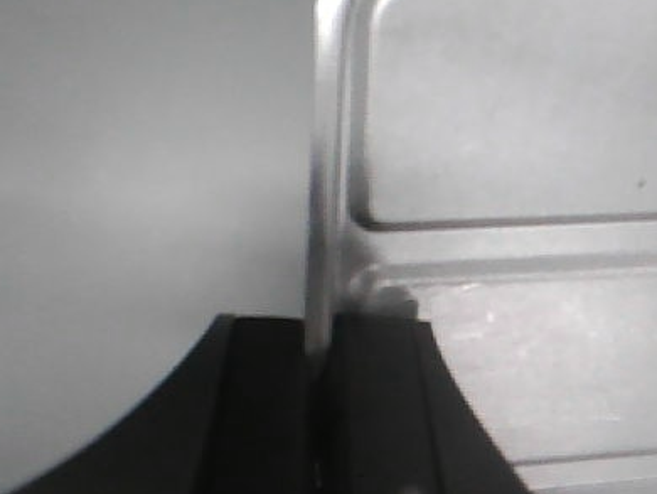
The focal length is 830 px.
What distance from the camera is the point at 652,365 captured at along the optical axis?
6.33 inches

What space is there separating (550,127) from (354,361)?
0.210 ft

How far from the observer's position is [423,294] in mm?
144

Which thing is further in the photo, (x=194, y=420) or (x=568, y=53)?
(x=568, y=53)

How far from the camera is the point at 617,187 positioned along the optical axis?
14.7 centimetres

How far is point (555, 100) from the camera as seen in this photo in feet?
0.468

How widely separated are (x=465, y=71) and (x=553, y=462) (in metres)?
0.075

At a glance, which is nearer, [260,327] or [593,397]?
[260,327]

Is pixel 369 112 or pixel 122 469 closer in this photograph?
pixel 122 469

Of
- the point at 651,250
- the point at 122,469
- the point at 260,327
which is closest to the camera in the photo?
the point at 122,469

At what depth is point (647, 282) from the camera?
6.14 inches

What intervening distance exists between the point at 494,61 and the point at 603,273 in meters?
0.045

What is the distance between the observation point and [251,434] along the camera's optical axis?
0.093 meters

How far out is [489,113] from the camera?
14.0 centimetres

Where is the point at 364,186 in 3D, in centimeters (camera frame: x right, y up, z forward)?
(0.6, 1.0, 13.4)

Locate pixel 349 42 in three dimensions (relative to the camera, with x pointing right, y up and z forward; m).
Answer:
(0.003, 0.031, 0.124)

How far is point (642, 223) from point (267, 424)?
0.286ft

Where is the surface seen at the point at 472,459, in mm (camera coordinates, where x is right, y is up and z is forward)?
(14, -21, 86)

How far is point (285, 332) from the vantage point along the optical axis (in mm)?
113

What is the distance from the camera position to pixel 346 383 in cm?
9.8

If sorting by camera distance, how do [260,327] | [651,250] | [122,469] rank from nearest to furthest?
1. [122,469]
2. [260,327]
3. [651,250]

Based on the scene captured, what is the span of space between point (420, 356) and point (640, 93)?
2.72 inches
